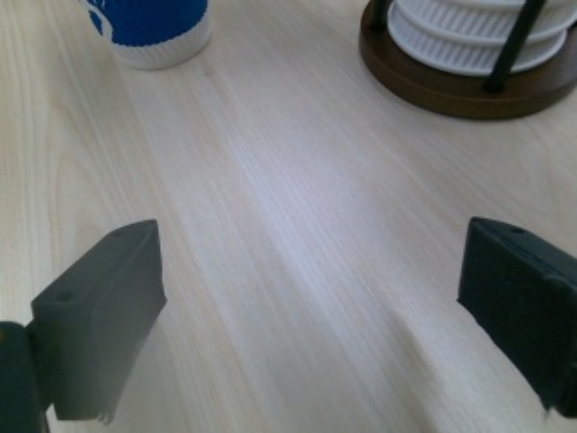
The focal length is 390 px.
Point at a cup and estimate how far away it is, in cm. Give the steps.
Location: (154, 31)
Endpoints: (101, 35), (208, 35)
Apparent size = 208 - 101 = 107 px
Actual size ≈ 5.4 cm
Depth = focal length × actual size / apparent size = 390 × 5.4 / 107 = 19.7 cm
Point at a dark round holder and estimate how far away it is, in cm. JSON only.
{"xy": [448, 94], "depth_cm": 16.8}
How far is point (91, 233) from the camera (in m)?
0.161
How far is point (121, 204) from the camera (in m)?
0.167
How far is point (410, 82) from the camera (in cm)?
17.4
